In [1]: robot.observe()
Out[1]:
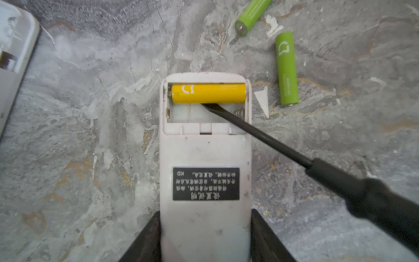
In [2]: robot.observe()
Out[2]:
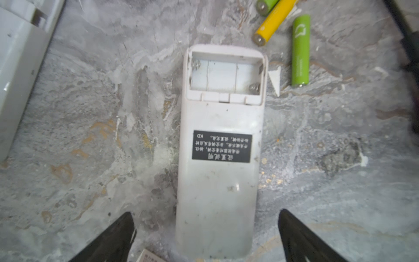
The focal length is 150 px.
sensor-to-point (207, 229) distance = 9.9 cm
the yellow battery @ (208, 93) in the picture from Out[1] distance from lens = 8.3 cm
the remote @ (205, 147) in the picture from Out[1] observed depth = 8.1 cm
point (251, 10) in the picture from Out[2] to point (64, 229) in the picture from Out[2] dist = 20.5 cm
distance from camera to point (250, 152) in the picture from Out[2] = 9.5 cm
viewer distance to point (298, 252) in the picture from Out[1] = 10.1 cm
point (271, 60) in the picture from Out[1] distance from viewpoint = 10.1 cm
